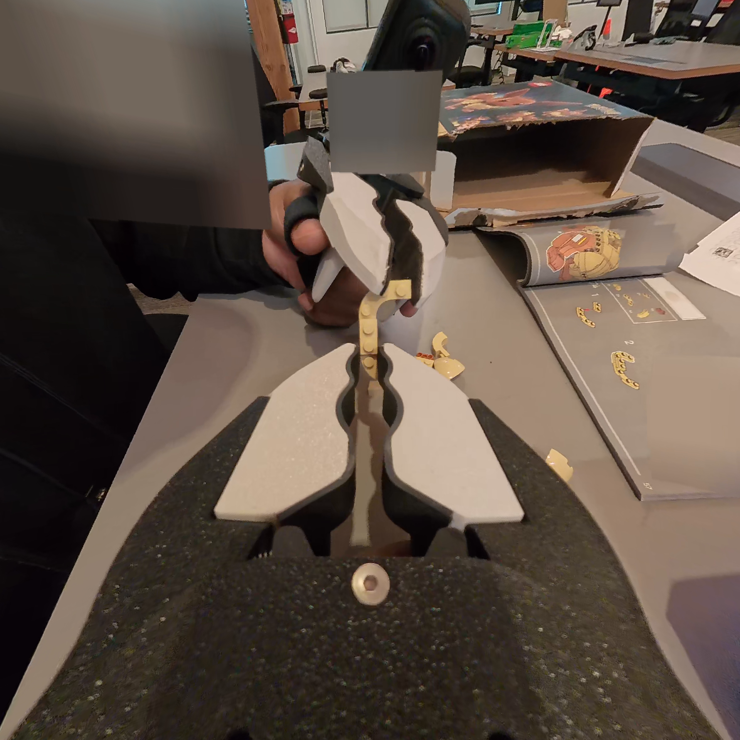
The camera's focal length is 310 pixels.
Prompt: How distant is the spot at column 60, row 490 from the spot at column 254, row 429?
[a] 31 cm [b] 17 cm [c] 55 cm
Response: [b]

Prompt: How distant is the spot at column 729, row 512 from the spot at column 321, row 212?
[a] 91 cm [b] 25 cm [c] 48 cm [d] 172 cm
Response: [b]

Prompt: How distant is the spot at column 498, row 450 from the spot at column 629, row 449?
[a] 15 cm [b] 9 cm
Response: [a]

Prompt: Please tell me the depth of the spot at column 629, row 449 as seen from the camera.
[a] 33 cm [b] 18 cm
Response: [b]

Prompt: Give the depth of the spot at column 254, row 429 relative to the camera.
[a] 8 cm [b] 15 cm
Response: [a]

